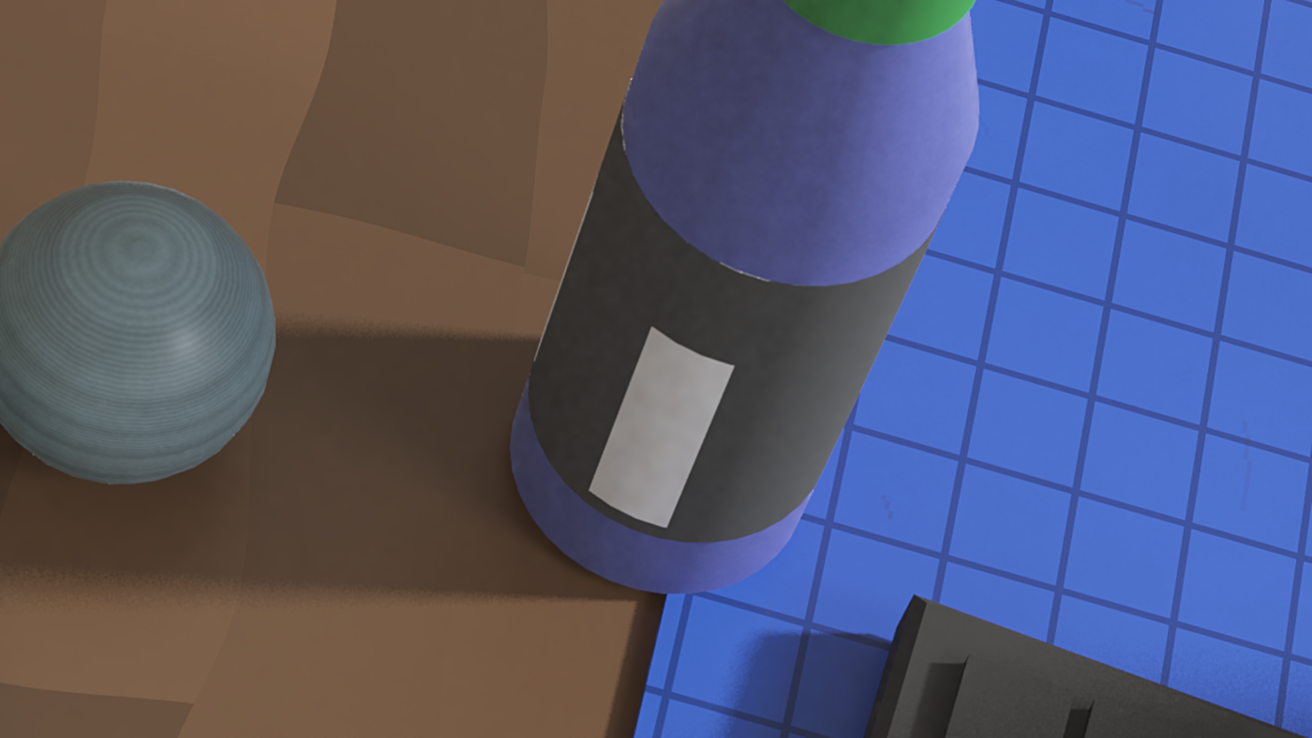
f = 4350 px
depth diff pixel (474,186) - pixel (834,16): 0.136 m
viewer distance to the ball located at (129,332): 0.593 m
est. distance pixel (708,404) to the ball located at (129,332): 0.080 m
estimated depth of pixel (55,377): 0.595 m
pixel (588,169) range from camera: 0.674 m
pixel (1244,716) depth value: 0.626 m
